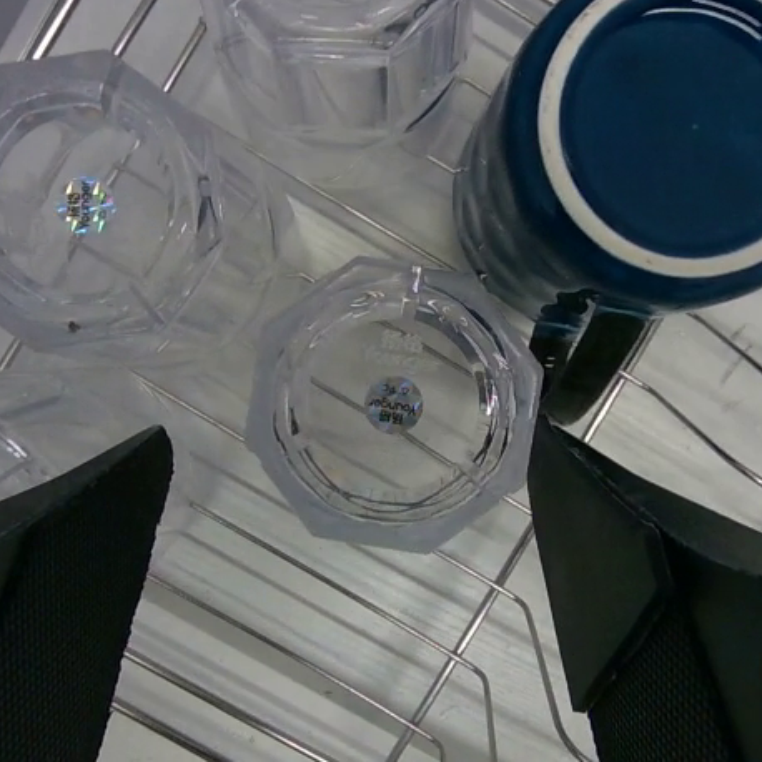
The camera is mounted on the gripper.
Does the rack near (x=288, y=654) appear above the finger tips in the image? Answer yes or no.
No.
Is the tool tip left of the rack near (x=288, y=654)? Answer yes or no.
No
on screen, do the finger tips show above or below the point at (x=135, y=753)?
The finger tips appear above the point at (x=135, y=753) in the photo.
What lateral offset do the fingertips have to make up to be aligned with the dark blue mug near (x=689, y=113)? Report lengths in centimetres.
Roughly 7.7 cm right.
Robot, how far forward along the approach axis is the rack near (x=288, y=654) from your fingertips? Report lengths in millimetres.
6 mm.
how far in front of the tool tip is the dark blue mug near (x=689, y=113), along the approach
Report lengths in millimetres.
Roughly 57 mm.
